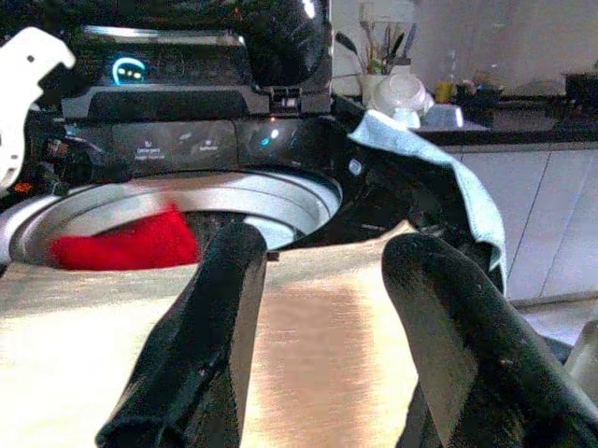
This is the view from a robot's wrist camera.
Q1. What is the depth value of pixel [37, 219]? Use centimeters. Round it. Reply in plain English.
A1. In camera coordinates, pixel [37, 219] has a depth of 45 cm.

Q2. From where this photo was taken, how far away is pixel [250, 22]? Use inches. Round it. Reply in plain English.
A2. In camera coordinates, pixel [250, 22] has a depth of 20 in.

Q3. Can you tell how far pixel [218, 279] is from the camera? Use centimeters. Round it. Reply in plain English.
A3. The camera is separated from pixel [218, 279] by 7 cm.

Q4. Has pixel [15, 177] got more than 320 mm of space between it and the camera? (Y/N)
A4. N

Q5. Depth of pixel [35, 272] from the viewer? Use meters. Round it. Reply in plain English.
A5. From the viewpoint of this photo, pixel [35, 272] is 0.25 m away.

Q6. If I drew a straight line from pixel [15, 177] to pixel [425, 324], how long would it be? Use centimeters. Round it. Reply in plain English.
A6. The real-world distance between pixel [15, 177] and pixel [425, 324] is approximately 28 cm.

